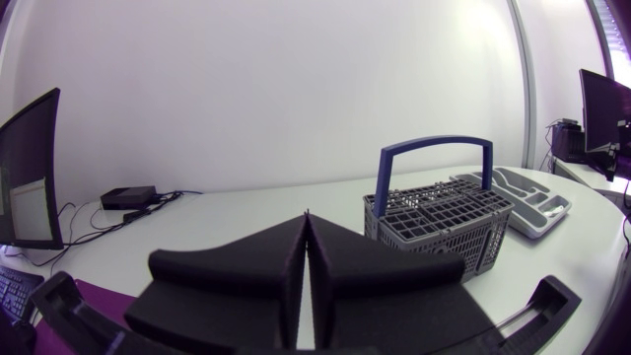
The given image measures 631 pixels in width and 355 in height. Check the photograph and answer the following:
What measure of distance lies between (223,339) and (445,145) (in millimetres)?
1047

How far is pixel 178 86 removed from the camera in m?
0.698

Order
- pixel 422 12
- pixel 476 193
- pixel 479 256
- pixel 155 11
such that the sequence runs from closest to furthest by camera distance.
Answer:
pixel 479 256 < pixel 476 193 < pixel 155 11 < pixel 422 12

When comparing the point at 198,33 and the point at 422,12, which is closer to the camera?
the point at 198,33

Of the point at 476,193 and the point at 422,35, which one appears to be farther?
the point at 422,35

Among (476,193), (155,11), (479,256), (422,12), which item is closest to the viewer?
(479,256)

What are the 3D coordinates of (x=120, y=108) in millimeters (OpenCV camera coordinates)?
(-776, -217, 678)

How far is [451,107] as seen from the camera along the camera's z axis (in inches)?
32.37

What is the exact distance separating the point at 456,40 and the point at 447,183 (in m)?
0.849

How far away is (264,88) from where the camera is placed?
0.737m

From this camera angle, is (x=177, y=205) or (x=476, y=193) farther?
(x=177, y=205)

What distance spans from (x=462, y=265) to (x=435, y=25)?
107.7 cm

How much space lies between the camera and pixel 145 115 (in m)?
0.702

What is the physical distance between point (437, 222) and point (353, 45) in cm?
70.4

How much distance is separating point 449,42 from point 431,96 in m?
0.296

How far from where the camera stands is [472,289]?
225mm

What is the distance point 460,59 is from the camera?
77.8 centimetres

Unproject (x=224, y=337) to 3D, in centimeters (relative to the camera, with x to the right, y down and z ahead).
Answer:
(-1.4, 3.0, 2.7)

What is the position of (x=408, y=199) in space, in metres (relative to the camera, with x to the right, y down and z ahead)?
(0.158, 0.060, 0.316)

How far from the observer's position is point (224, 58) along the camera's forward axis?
2.289ft

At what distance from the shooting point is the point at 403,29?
0.730 metres

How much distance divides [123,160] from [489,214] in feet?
3.768

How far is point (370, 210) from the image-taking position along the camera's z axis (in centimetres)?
30.5
